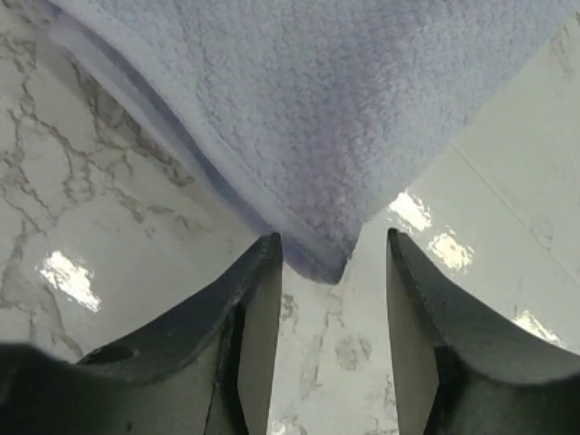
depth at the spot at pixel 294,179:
15.9cm
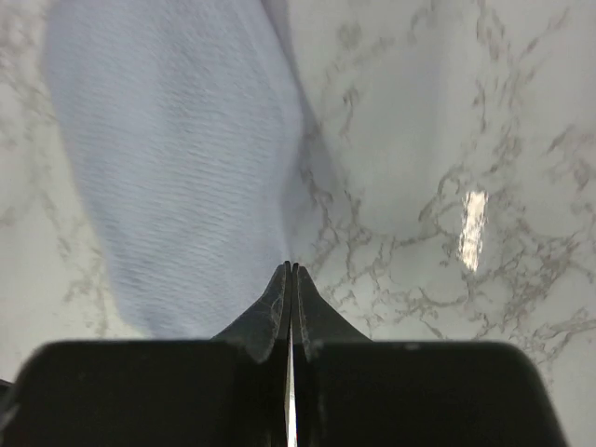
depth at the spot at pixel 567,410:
18.1cm
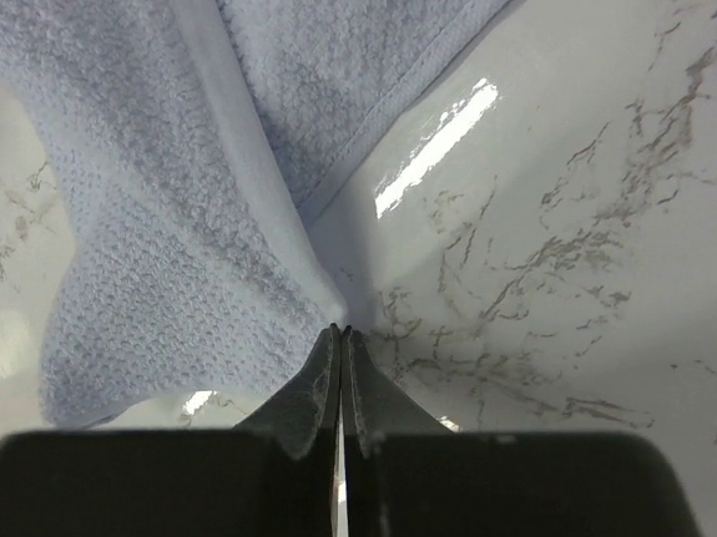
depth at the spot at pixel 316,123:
14.1cm
